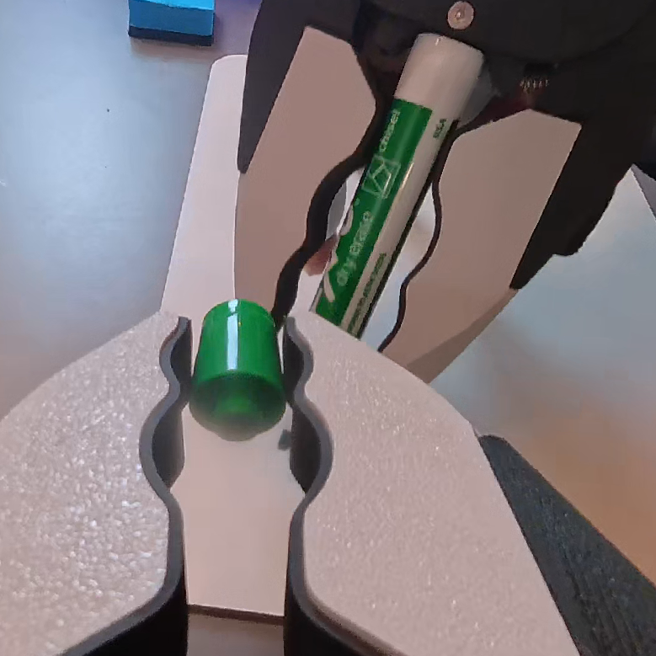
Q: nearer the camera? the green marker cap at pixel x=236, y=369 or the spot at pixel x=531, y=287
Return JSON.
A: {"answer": "green marker cap at pixel x=236, y=369"}
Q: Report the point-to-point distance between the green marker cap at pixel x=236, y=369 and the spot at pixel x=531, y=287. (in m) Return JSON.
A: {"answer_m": 0.215}
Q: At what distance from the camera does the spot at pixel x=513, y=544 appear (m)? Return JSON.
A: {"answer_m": 0.081}
